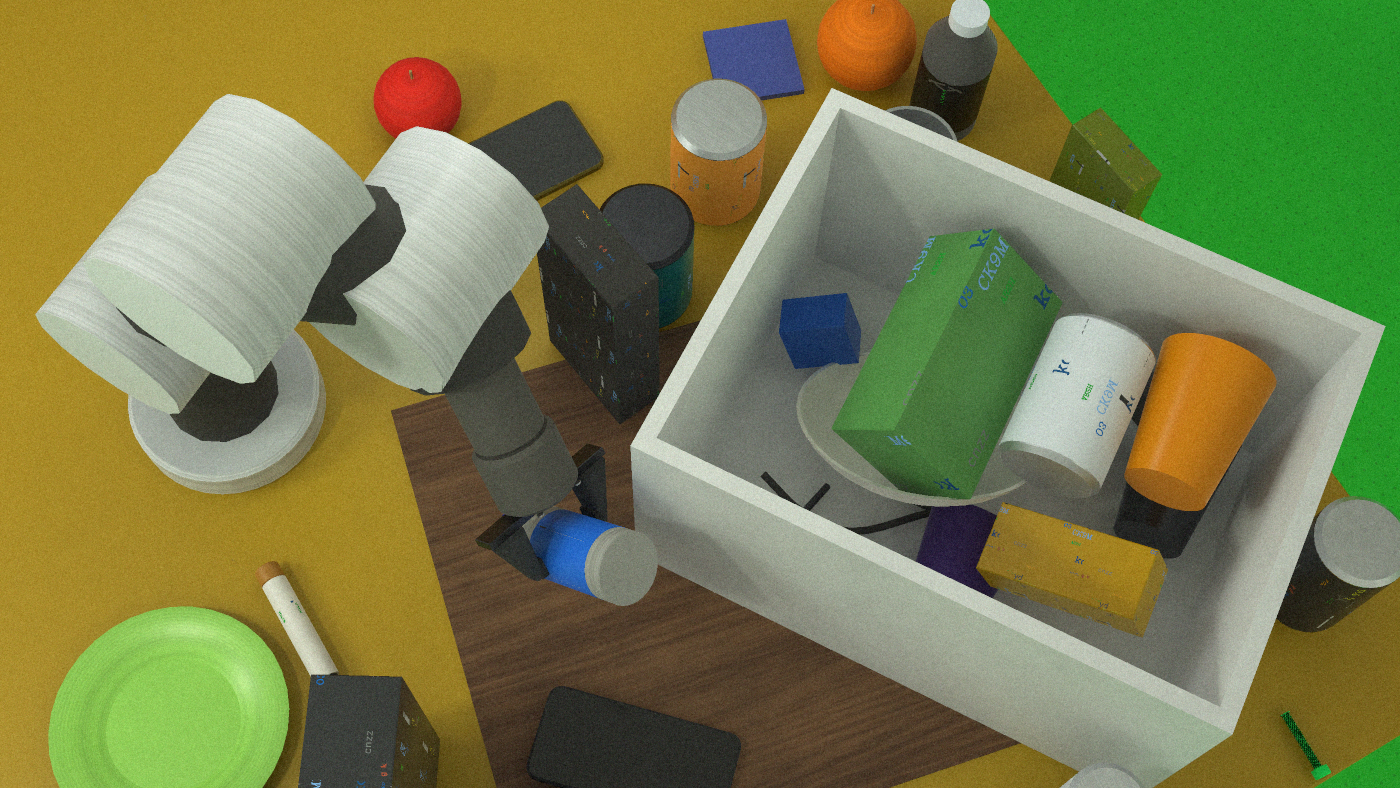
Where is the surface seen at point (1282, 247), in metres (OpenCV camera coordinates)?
(0.822, -0.207, 2.339)

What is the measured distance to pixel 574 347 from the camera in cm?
125.4

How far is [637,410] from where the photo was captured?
4.214ft

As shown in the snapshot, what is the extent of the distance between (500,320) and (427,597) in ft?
1.021

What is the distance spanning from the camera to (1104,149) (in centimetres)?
129.3

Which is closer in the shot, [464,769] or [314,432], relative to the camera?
[464,769]

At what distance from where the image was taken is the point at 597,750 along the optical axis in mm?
1175

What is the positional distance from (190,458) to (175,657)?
0.479 ft

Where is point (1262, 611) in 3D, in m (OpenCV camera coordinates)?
(0.341, 0.132, 1.005)

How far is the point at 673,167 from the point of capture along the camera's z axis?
1.315 m

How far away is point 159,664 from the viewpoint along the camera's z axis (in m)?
1.200

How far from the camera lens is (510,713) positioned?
3.914 ft

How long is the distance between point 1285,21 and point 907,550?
1.596 metres

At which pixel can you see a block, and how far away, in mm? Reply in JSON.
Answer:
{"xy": [820, 330], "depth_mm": 1239}

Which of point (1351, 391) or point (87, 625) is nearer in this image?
point (1351, 391)

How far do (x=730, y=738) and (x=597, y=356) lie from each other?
0.955 feet

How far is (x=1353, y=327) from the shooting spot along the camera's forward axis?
3.553 ft

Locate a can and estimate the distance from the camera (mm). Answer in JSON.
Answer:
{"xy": [718, 150], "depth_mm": 1258}

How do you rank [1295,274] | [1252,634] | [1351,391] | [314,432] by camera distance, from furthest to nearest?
[1295,274], [314,432], [1351,391], [1252,634]
